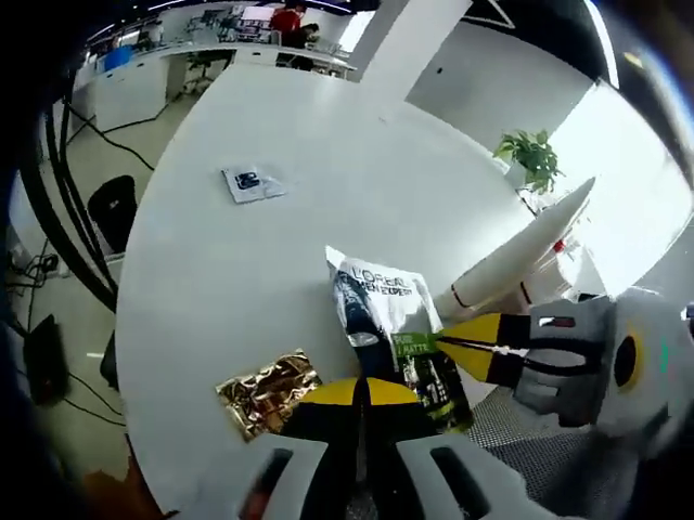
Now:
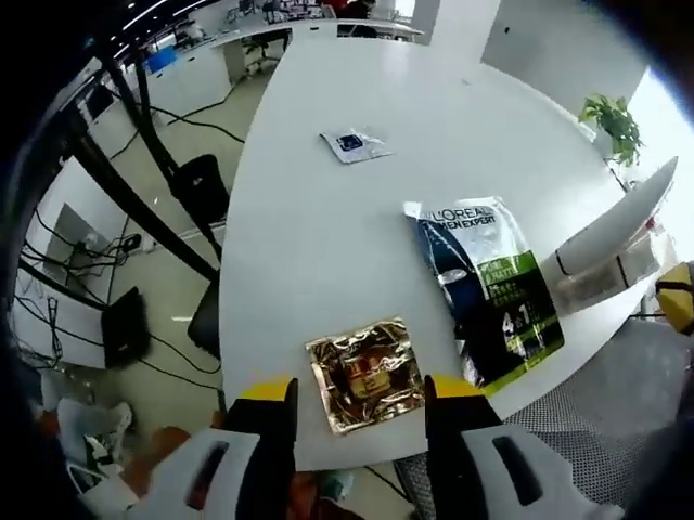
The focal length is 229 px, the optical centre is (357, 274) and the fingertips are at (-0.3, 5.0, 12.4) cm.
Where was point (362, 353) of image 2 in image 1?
[271, 389]
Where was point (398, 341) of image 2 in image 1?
[303, 372]
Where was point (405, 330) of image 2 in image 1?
[307, 361]
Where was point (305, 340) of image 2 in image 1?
[215, 383]
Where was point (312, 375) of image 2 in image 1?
[228, 417]
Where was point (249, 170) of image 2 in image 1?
[151, 203]
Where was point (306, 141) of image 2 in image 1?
[206, 177]
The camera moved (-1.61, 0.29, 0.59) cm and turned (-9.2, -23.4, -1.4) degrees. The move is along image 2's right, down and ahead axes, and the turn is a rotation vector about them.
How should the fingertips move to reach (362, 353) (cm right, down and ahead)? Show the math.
Same point in image 1: (271, 389)
Lens distortion: too large to triangulate
Depth by eye ≈ 13.6 cm
Right of the camera ≈ 0.3 cm
Down from the camera ≈ 4.9 cm
From the fingertips = (right, down, depth) - fingertips = (0.3, 4.9, 13.6) - (-0.3, 5.0, 12.4) = (0.6, -0.1, 1.2) cm
Would the fingertips close on that exact spot? maybe
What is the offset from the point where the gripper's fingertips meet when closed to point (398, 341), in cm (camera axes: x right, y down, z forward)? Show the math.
Same point in image 1: (303, 372)
Lens distortion: too large to triangulate
Depth by eye ≈ 14.0 cm
Right of the camera ≈ 2.6 cm
Down from the camera ≈ 4.3 cm
From the fingertips = (right, down, depth) - fingertips = (2.6, 4.3, 14.0) - (-0.3, 5.0, 12.4) = (2.9, -0.7, 1.6) cm
Would the fingertips close on that exact spot? no
